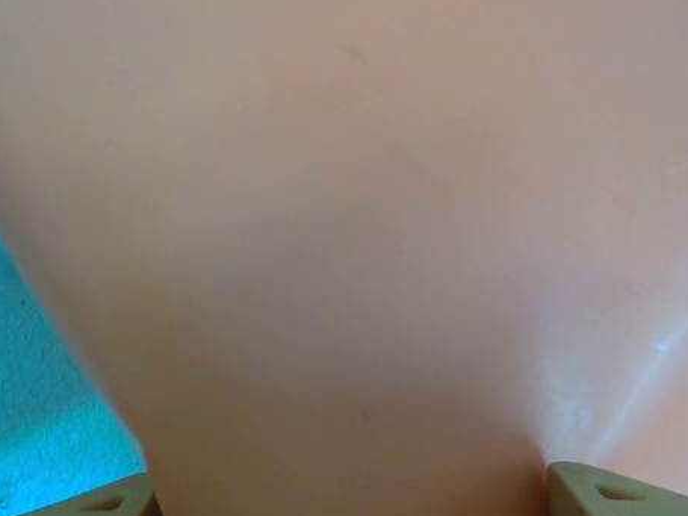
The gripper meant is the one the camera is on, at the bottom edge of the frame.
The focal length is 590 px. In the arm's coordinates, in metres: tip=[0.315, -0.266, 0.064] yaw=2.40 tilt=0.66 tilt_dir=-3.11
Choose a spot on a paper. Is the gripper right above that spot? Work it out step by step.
Paper: pixel (359, 223)
Where the gripper would land: (357, 494)
Offset right in the image ≈ 0.000 m
Offset up in the image ≈ 0.043 m
Image right, in the arm's axes = (cos(yaw), sin(yaw)) = (cos(2.40), sin(2.40)) = (-0.737, 0.675)
Image up, in the arm's axes = (-sin(yaw), cos(yaw)) = (-0.675, -0.737)
Move = offset right × image right + offset up × image up = 0.000 × (-0.737, 0.675) + 0.043 × (-0.675, -0.737) = (-0.029, -0.032) m
New position = tip + move = (0.315, -0.266) + (-0.029, -0.032) = (0.286, -0.298) m
Distance to move = √((-0.029)² + (-0.032)²) = 0.043 m
Lined up (within 0.02 m)? 0.043 ≥ 0.02, so no
